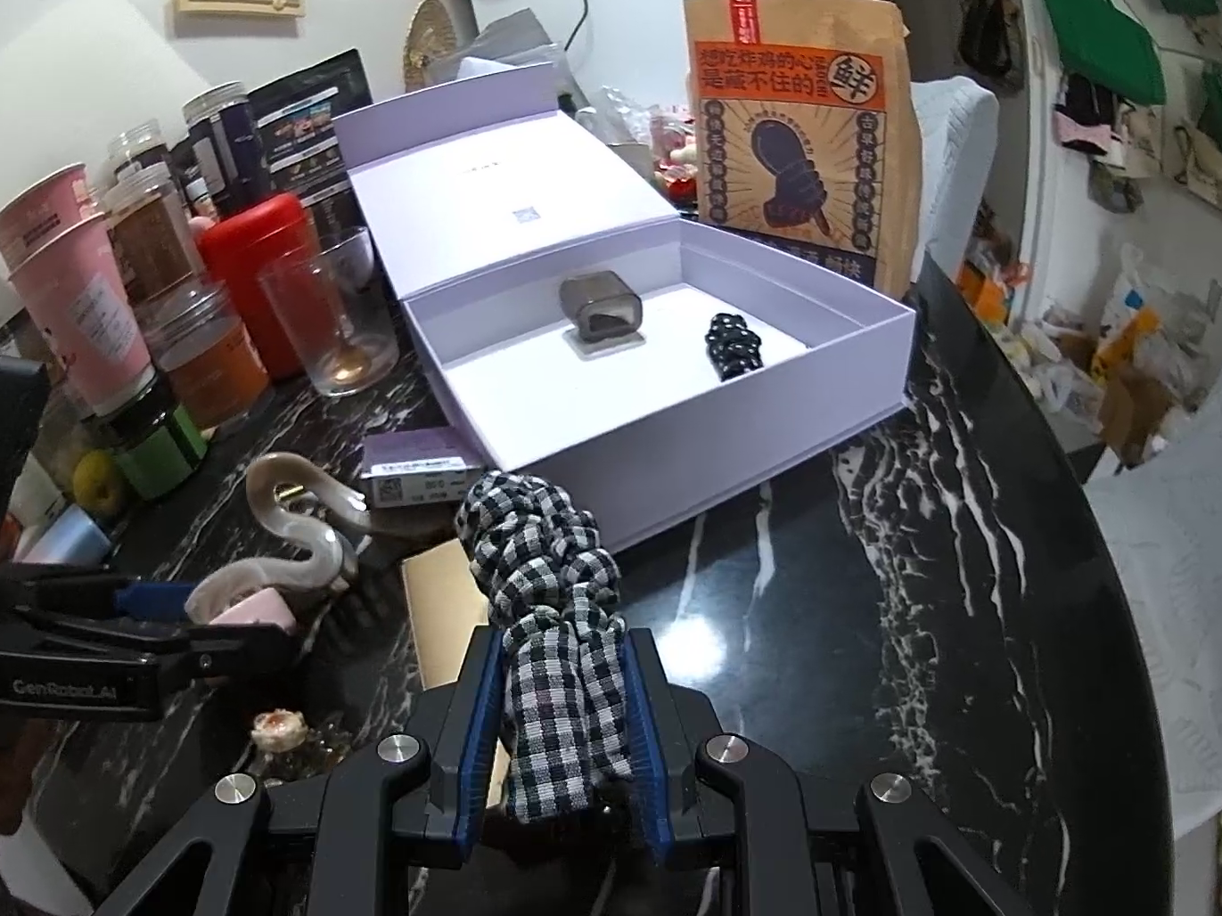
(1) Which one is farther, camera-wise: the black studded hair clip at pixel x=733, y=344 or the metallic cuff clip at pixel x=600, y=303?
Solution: metallic cuff clip
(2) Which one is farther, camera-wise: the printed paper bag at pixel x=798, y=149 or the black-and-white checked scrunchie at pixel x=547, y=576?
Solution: printed paper bag
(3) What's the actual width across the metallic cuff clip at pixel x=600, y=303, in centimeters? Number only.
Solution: 5.0
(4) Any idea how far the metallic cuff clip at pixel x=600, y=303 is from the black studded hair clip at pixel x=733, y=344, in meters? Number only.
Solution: 0.093
